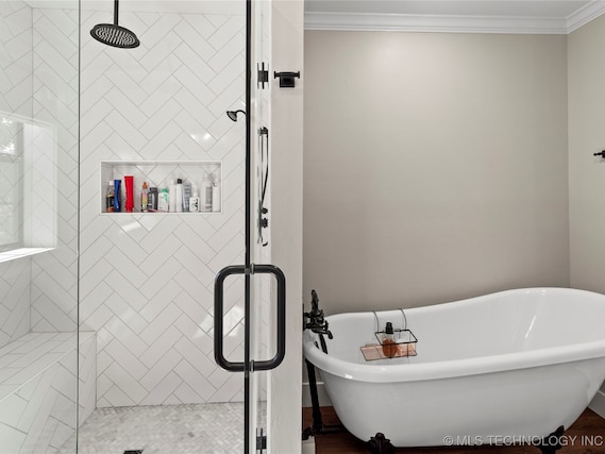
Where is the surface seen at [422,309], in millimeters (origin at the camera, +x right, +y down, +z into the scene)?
(712, 492, 2294)

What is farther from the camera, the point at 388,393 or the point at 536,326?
the point at 536,326

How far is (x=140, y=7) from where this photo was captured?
226 cm

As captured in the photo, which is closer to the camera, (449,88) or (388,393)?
(388,393)

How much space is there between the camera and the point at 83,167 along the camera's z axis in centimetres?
222

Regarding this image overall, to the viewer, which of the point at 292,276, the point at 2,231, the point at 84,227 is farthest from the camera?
the point at 84,227

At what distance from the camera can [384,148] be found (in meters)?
2.45

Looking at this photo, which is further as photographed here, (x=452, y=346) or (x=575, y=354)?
(x=452, y=346)

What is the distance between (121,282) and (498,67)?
2712 mm

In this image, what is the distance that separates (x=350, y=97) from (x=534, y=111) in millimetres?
1208

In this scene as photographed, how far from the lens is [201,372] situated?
233cm

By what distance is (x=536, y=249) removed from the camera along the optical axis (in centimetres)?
254

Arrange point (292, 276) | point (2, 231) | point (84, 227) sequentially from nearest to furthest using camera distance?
point (2, 231) < point (292, 276) < point (84, 227)

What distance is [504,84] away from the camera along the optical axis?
2.50 metres

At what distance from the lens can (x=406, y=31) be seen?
2448 millimetres

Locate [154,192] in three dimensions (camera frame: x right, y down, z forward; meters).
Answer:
(-0.89, -0.20, 2.31)

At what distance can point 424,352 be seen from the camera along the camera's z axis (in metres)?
2.28

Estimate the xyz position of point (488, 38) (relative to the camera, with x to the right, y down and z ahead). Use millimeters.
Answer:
(1199, -1214, 2500)

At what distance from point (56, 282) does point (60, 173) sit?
0.28m

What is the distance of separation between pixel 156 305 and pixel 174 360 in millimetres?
350

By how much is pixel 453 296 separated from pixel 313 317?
3.66ft

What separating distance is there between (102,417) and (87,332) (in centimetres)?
48

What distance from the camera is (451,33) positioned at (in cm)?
248
